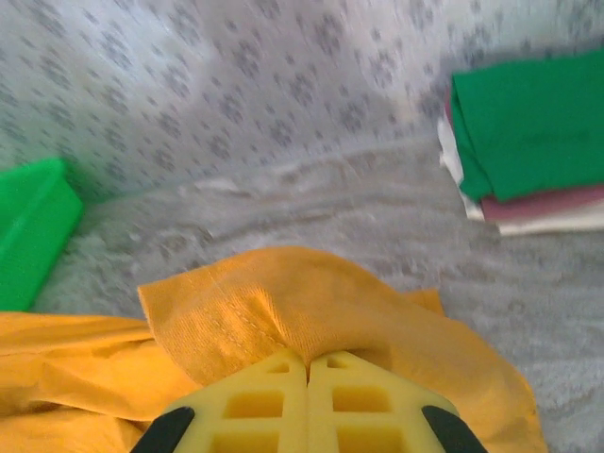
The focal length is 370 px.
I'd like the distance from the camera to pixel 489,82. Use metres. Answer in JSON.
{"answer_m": 0.424}
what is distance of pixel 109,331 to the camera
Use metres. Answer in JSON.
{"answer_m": 0.328}
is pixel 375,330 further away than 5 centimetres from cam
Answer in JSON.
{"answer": true}
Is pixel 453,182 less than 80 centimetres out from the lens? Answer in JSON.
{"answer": true}
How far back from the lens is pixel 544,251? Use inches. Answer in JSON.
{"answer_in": 14.6}
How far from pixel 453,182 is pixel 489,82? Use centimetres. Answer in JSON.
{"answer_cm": 12.1}
